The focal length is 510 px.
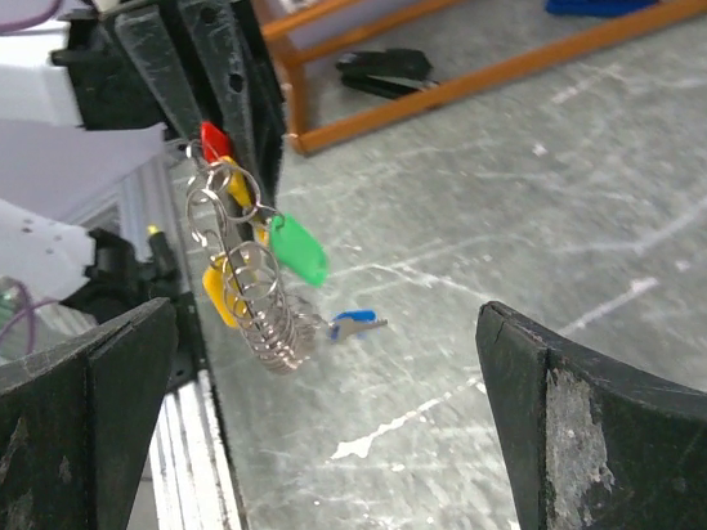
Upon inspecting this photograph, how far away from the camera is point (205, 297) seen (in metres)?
0.631

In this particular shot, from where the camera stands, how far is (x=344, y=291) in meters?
0.555

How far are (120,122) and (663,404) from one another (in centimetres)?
36.0

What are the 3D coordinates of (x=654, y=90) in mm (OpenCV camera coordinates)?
(310, -180, 516)

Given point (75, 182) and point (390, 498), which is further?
point (75, 182)

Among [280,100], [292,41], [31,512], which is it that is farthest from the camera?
[292,41]

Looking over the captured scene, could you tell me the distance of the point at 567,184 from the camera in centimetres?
50.9

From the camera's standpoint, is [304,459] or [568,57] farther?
[568,57]

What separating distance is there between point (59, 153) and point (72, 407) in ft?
2.547

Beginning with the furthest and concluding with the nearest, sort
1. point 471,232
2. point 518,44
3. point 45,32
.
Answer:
point 518,44, point 471,232, point 45,32

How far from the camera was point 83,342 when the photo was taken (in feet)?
0.358

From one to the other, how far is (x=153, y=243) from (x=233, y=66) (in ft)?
1.593

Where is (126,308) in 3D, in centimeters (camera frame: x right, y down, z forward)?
(-24.3, 4.6, 53.9)

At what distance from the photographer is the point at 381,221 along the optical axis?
577mm

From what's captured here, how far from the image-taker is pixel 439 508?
427 mm

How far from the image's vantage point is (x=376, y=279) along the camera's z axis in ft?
1.793

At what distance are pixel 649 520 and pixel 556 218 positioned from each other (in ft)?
1.518

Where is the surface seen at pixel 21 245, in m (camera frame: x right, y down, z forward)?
(-0.303, -0.018, 0.452)

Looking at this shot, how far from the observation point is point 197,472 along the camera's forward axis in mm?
528

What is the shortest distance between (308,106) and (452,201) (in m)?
0.280

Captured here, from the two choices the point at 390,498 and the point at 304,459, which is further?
the point at 304,459

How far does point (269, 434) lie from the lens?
517 millimetres

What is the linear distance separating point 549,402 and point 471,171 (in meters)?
0.488
